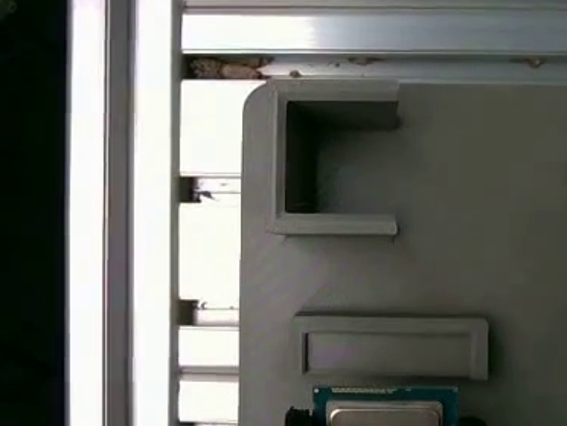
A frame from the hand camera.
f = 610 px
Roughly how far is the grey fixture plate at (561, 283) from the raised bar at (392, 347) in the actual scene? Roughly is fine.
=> 6 cm.
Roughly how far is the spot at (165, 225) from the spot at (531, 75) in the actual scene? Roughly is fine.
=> 13 cm.
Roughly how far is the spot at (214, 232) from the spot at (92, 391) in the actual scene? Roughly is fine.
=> 7 cm.
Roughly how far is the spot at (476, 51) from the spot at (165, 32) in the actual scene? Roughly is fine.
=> 10 cm.
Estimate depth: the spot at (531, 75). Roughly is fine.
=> 19 cm.
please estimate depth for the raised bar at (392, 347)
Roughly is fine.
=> 17 cm.
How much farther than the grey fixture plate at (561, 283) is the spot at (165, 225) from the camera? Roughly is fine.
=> 3 cm.
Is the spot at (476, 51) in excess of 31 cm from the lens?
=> No.
